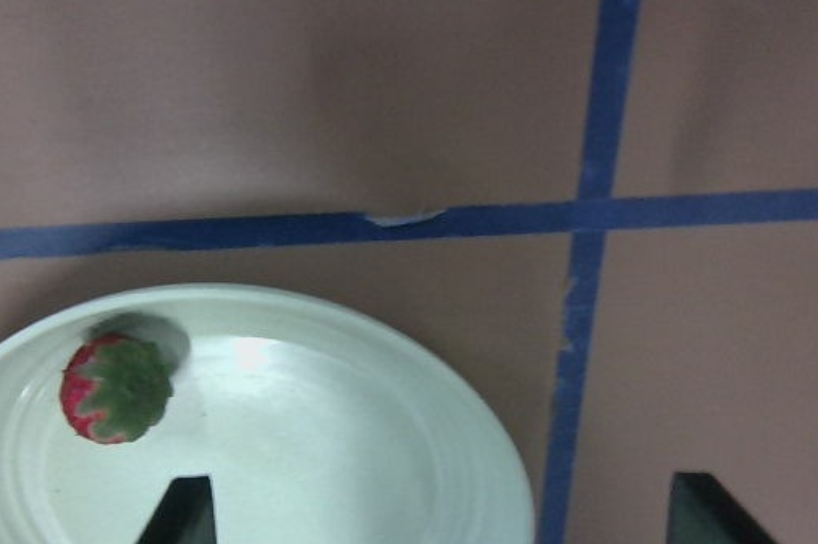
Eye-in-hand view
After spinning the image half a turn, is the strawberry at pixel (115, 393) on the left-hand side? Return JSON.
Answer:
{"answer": "no"}
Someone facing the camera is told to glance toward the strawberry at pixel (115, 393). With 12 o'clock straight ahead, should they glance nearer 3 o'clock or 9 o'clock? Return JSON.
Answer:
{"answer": "3 o'clock"}
